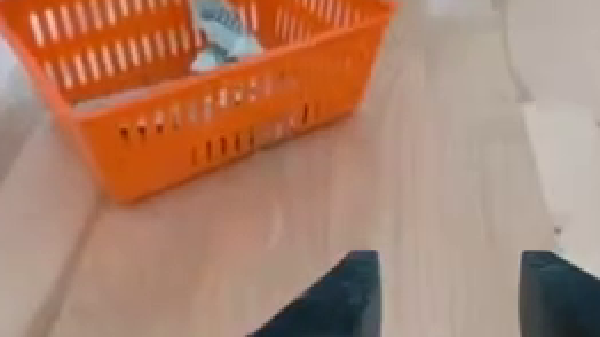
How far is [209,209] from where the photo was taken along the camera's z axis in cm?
31.3

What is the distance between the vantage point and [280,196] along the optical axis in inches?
12.58

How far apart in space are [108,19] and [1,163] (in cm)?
8.5

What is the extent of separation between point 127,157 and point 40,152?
70 mm

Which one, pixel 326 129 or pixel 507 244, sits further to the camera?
pixel 326 129

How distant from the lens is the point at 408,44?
0.416 meters

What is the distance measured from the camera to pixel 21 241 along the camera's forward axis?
301 millimetres

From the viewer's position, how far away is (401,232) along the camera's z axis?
0.300 meters

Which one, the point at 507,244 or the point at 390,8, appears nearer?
the point at 507,244

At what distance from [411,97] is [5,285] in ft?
0.667

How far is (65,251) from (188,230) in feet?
0.154

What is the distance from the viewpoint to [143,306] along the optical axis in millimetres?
275

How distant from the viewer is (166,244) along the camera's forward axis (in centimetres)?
29.8

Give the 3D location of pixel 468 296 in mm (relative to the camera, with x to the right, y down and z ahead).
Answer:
(63, 48, 273)

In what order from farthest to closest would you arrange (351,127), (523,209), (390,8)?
(351,127), (390,8), (523,209)

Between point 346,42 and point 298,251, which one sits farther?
point 346,42

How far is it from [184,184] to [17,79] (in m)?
0.127

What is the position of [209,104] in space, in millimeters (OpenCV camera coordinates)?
(-35, -26, 302)

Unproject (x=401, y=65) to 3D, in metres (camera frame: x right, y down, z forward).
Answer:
(0.056, -0.056, 0.399)

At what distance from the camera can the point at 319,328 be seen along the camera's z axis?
0.079 metres

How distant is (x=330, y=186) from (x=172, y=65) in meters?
0.123

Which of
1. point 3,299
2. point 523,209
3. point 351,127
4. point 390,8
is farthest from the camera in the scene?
point 351,127

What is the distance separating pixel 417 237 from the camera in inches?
11.72
